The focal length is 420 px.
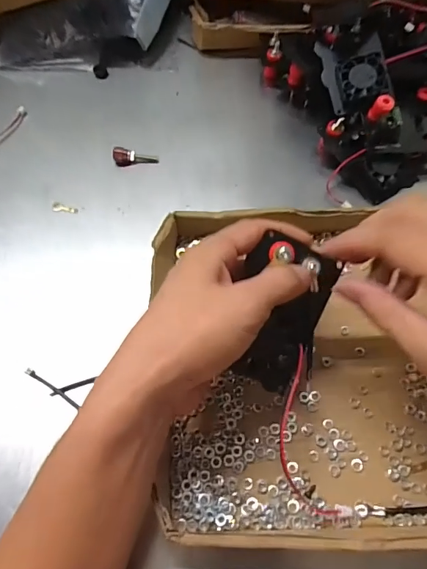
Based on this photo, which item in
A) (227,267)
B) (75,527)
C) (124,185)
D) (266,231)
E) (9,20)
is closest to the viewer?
(75,527)

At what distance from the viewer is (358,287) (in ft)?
0.753

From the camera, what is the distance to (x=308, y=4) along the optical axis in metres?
0.462

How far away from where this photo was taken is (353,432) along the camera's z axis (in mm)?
282

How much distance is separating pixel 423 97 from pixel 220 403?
0.337m

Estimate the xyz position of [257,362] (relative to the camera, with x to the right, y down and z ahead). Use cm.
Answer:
(2.7, 4.8, 25.9)

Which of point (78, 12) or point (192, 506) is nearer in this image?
point (192, 506)

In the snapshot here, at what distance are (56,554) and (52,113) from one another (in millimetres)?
408

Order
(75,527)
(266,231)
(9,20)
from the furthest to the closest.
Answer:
(9,20) → (266,231) → (75,527)

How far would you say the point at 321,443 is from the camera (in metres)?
0.279

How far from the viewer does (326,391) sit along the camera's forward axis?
0.295 meters

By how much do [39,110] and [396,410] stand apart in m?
0.442

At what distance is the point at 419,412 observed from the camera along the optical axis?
0.939 feet

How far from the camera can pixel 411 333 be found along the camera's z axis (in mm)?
213

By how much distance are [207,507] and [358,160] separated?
308 mm

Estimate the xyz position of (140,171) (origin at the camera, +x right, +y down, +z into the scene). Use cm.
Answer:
(-7.0, -10.8, 40.3)

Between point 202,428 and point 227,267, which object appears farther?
point 202,428

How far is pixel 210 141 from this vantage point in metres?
0.416

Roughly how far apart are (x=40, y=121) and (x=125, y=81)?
0.345 ft

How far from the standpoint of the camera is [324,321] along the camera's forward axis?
1.056 feet

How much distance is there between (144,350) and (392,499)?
0.608 ft

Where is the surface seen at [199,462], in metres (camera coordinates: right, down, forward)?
(-0.009, 0.116, 0.273)

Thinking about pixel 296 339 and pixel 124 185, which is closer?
pixel 296 339
